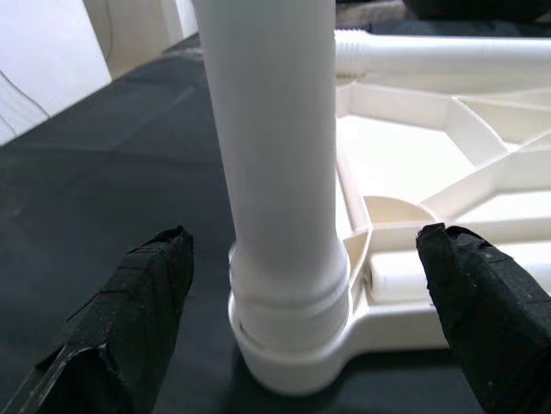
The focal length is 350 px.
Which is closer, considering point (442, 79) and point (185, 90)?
point (442, 79)

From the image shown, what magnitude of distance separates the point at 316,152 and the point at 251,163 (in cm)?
1.8

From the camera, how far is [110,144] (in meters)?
0.38

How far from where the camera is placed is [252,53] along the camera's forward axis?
0.08 metres

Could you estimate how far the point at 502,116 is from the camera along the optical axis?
292mm

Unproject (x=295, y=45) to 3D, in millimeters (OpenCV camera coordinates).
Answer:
(5, -37, 83)

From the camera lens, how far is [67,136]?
0.40m

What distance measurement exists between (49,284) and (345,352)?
0.617 feet

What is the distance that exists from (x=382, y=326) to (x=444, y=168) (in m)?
0.16

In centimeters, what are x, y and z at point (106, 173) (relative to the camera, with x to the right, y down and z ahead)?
(-16.0, -2.6, 32.7)

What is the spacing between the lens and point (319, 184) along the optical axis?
0.343ft

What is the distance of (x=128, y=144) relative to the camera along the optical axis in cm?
37.4

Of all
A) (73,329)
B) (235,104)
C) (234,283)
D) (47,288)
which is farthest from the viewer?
(47,288)

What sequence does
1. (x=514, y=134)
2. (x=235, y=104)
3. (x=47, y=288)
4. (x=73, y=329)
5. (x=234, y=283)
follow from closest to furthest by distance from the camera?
(x=73, y=329) < (x=235, y=104) < (x=234, y=283) < (x=47, y=288) < (x=514, y=134)

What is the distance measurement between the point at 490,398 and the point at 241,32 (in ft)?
0.31

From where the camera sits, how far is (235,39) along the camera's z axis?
0.08 metres

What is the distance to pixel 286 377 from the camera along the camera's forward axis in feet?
0.47

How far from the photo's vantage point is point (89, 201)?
0.29 meters

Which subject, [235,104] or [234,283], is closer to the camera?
[235,104]

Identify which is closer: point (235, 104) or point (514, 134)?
point (235, 104)

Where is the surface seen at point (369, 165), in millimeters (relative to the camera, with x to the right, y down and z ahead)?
(73, -29, 272)

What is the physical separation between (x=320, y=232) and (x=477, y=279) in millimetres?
50

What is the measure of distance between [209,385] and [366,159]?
197mm
